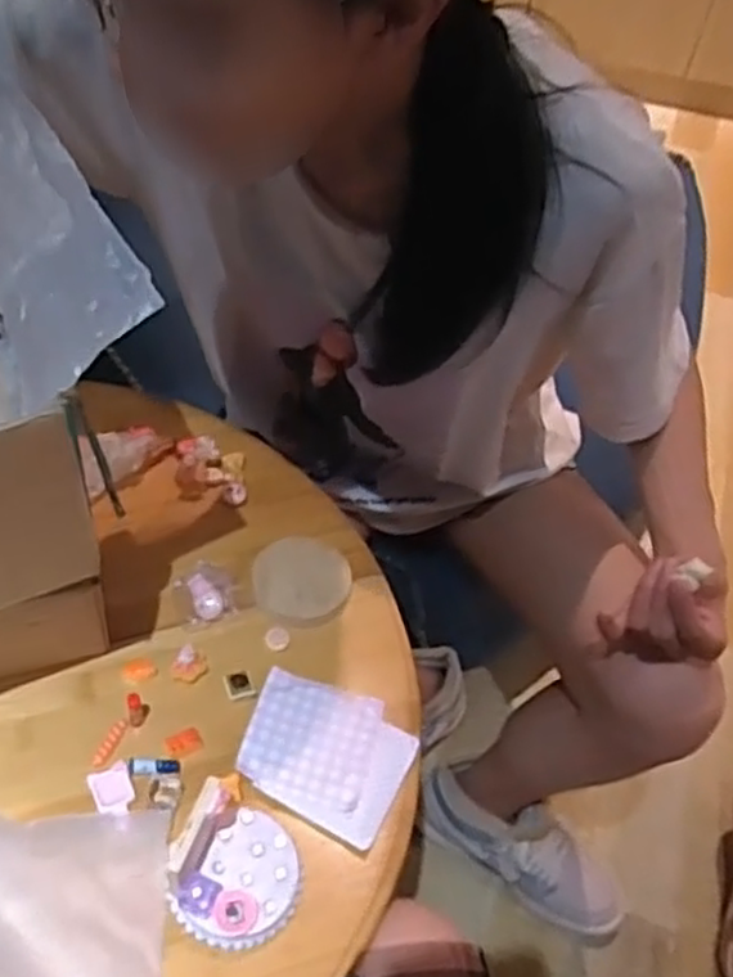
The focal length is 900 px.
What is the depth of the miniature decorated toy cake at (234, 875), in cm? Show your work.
Endpoints: (228, 780), (228, 951)
True size ≈ 9.6 cm
Size in the image = 951 − 780 = 171 px
Depth = focal length × true size ÷ size in the image = 900 × 9.6 ÷ 171 = 50.5 cm
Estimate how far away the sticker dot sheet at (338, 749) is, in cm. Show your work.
Endpoints: (251, 716), (399, 790)
True size ≈ 10.5 cm
Size in the image = √((399 − 251)² + (790 − 716)²) = 165 px
Depth = focal length × true size ÷ size in the image = 900 × 10.5 ÷ 165 = 57.3 cm
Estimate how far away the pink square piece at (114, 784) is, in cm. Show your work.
Endpoints: (105, 769), (122, 814)
True size ≈ 3.0 cm
Size in the image = √((122 − 105)² + (814 − 769)²) = 48 px
Depth = focal length × true size ÷ size in the image = 900 × 3.0 ÷ 48 = 56.2 cm
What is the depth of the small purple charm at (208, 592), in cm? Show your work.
Endpoints: (196, 562), (220, 620)
True size ≈ 4.5 cm
Size in the image = √((220 − 196)² + (620 − 562)²) = 63 px
Depth = focal length × true size ÷ size in the image = 900 × 4.5 ÷ 63 = 64.3 cm
